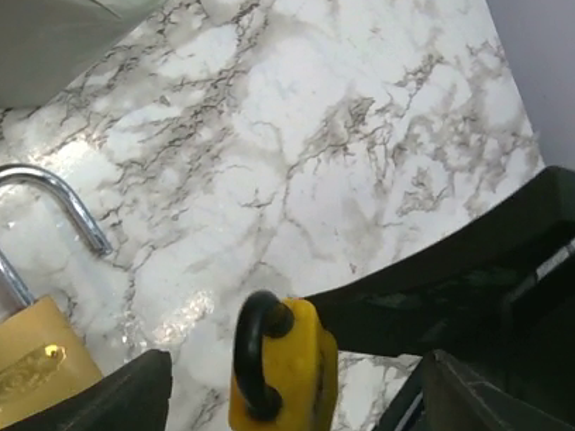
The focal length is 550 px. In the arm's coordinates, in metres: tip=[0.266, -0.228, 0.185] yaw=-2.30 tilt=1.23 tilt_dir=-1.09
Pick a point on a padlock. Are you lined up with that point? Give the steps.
Padlock: at (28, 364)
Where the gripper would land if lowered vertically: (279, 363)
Gap right in the image ≈ -0.021 m
Gap up in the image ≈ 0.007 m
Image right, in the arm's axes = (cos(yaw), sin(yaw)) = (cos(-2.30), sin(-2.30)) = (-0.666, -0.746)
Image up, in the arm's axes = (-sin(yaw), cos(yaw)) = (0.746, -0.666)
Move = gap right · image right + gap up · image up = -0.021 · (-0.666, -0.746) + 0.007 · (0.746, -0.666) = (0.019, 0.011) m
Target = tip + move = (0.266, -0.228) + (0.019, 0.011) = (0.285, -0.217) m
Distance to move = √(0.019² + 0.011²) = 0.022 m
Lined up (within 0.02 m)? 0.022 ≥ 0.02, so no
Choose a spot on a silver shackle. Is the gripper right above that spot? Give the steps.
Silver shackle: at (10, 173)
Where the gripper would land if lowered vertically: (279, 363)
Gap right in the image ≈ -0.036 m
Gap up in the image ≈ 0.094 m
Image right, in the arm's axes = (cos(yaw), sin(yaw)) = (cos(-2.30), sin(-2.30)) = (-0.666, -0.746)
Image up, in the arm's axes = (-sin(yaw), cos(yaw)) = (0.746, -0.666)
Move = gap right · image right + gap up · image up = -0.036 · (-0.666, -0.746) + 0.094 · (0.746, -0.666) = (0.094, -0.036) m
Target = tip + move = (0.266, -0.228) + (0.094, -0.036) = (0.360, -0.264) m
Distance to move = √(0.094² + (-0.036)²) = 0.101 m
Lined up (within 0.02 m)? 0.101 ≥ 0.02, so no
